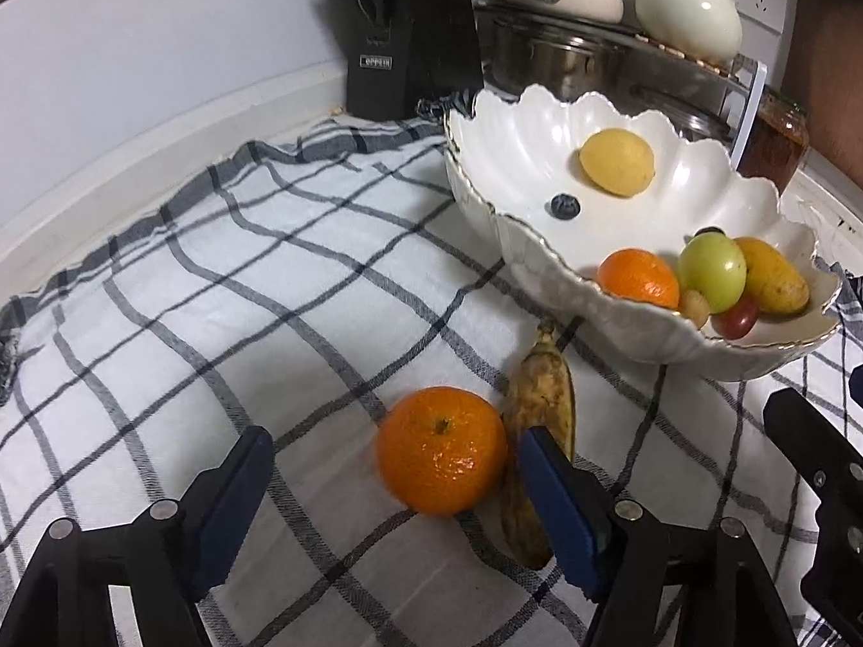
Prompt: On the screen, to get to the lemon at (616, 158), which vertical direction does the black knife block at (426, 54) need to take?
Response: down

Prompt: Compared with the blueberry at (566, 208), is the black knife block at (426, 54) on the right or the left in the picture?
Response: left

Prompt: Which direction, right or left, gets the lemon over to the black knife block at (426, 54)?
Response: left

